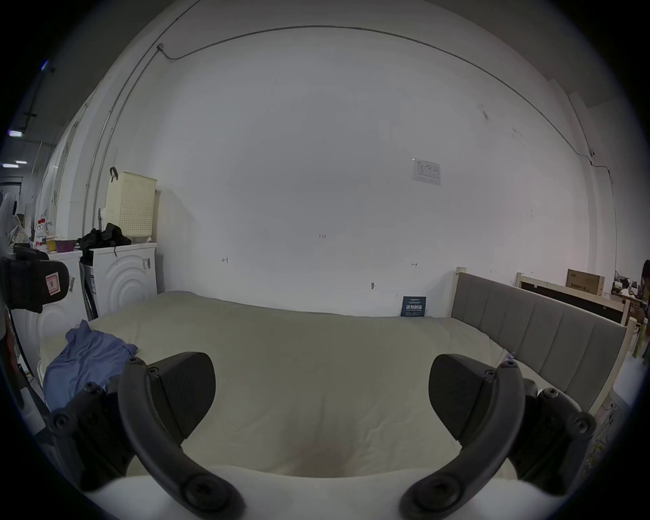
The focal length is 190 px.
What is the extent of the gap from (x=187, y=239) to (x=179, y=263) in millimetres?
202

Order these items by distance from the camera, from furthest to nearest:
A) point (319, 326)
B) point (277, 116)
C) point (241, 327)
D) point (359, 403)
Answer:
point (277, 116)
point (319, 326)
point (241, 327)
point (359, 403)

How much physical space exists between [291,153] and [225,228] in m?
0.650

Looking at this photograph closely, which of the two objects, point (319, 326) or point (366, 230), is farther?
point (366, 230)

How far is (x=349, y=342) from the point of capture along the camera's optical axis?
31.26 inches

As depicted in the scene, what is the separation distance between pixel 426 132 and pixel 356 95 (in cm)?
57.4

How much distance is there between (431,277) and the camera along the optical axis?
1180 mm

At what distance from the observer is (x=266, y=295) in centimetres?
119.7

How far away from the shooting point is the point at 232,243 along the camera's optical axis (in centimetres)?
117.0

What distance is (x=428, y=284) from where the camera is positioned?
1.184 m

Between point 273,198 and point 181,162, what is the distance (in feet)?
2.911

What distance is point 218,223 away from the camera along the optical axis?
1159 millimetres

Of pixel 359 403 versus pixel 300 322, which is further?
pixel 300 322

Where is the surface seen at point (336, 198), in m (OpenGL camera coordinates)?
(0.069, 0.375, -1.136)

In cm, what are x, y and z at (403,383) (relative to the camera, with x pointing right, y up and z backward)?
(25.4, -40.2, -51.3)

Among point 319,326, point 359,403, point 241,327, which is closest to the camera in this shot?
point 359,403

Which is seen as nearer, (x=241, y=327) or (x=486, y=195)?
(x=241, y=327)

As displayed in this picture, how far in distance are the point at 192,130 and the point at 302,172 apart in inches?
41.66

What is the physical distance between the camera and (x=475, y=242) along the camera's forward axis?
45.33 inches

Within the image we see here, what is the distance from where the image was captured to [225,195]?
1139 millimetres

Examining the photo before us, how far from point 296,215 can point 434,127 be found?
1228 mm

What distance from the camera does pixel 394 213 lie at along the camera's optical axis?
114.2 centimetres

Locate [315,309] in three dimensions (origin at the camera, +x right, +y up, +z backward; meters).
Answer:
(-0.064, -0.312, -1.201)
